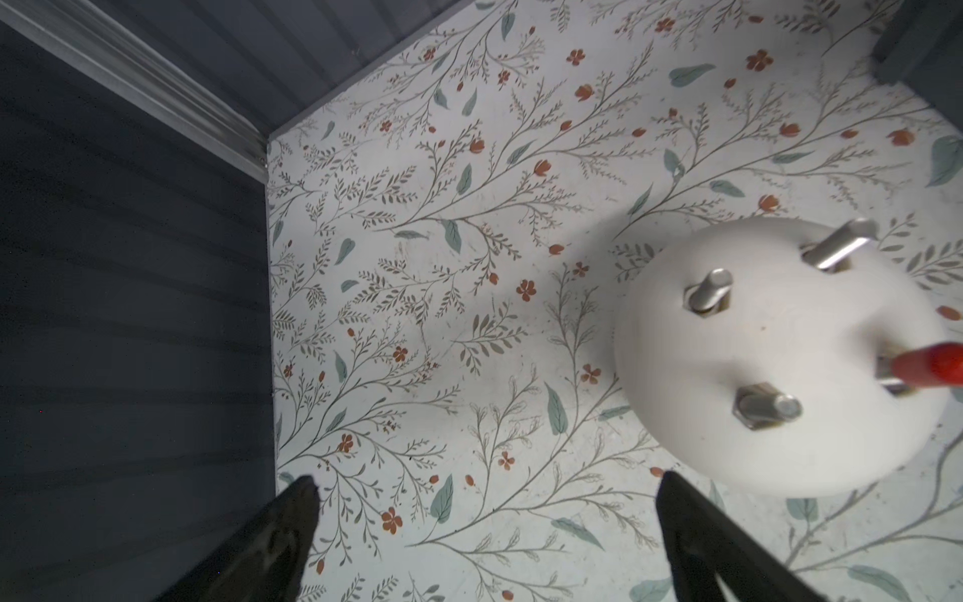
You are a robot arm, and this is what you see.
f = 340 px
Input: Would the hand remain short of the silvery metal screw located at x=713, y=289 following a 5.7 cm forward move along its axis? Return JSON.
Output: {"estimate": false}
